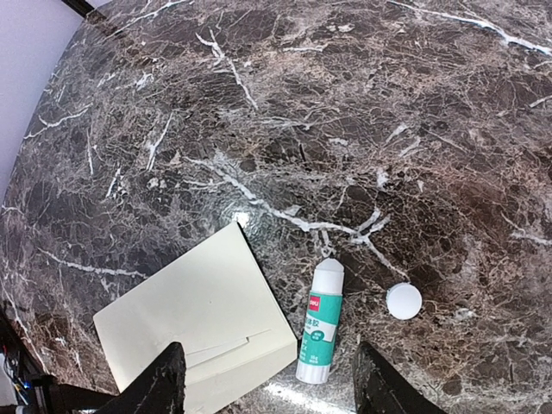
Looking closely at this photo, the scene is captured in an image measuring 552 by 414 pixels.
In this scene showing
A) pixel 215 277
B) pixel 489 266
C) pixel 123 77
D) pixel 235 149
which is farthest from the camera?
pixel 123 77

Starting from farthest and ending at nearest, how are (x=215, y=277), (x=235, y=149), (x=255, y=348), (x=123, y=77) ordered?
1. (x=123, y=77)
2. (x=235, y=149)
3. (x=215, y=277)
4. (x=255, y=348)

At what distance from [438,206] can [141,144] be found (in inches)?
12.20

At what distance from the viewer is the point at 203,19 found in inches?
13.22

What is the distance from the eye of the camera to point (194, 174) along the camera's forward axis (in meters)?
0.278

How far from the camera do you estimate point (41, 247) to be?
0.366 meters

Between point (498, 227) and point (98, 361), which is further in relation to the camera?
point (98, 361)

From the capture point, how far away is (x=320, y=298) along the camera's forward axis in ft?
0.625

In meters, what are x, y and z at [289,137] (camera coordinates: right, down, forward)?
(0.019, -0.060, 0.250)

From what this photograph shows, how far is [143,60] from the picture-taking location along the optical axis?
36.2cm

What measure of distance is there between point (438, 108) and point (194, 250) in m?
0.244

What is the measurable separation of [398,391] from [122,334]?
11.59 inches

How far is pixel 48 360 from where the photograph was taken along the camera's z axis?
31.6 centimetres

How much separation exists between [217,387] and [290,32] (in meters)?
0.355

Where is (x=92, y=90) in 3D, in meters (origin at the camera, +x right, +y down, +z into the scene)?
(-0.287, -0.193, 0.401)

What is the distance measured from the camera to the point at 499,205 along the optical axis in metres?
0.176

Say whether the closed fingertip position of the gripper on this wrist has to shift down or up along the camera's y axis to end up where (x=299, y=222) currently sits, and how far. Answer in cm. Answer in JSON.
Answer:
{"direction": "up", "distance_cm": 4.0}

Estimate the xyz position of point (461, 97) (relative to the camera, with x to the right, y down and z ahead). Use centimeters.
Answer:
(16.4, -9.3, 20.1)

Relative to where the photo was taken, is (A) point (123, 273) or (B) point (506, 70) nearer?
(B) point (506, 70)

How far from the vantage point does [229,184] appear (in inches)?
10.29

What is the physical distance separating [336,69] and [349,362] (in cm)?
24.9

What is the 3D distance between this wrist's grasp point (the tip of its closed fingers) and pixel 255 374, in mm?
147

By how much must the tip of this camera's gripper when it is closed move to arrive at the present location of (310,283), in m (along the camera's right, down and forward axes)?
(0.032, 0.005, 0.123)

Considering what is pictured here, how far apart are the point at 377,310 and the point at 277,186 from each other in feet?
0.412

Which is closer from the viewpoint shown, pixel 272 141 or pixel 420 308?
pixel 420 308

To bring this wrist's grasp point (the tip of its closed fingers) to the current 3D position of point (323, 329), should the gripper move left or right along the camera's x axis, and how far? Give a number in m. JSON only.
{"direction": "right", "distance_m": 0.037}

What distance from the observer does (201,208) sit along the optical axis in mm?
267
